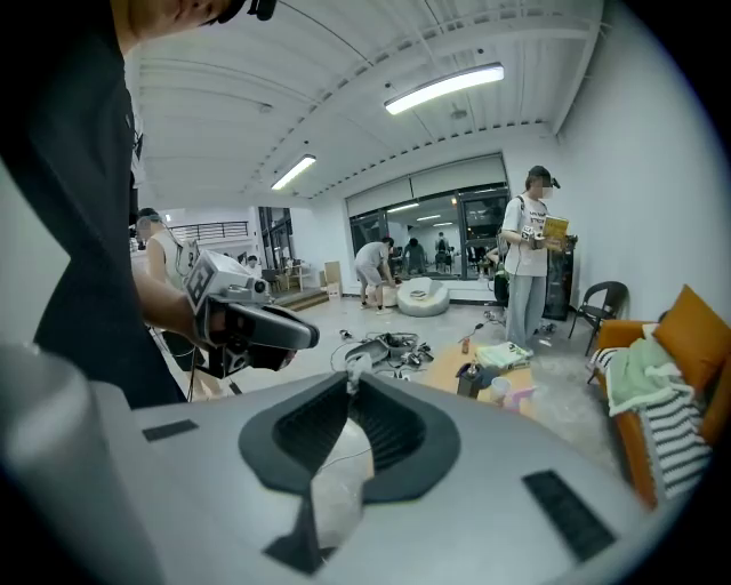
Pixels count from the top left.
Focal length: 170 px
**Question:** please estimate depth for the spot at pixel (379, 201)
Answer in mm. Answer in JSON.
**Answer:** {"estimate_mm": 3481}

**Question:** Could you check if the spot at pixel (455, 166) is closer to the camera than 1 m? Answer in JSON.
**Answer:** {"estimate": false}

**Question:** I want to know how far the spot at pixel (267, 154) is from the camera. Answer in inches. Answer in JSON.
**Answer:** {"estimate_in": 79.5}

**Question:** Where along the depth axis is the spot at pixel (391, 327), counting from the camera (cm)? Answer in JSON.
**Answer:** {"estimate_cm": 243.4}

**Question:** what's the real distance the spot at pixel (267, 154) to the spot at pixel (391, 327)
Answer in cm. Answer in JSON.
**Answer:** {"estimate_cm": 320.9}

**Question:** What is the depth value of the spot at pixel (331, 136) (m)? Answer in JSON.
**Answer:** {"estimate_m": 1.931}

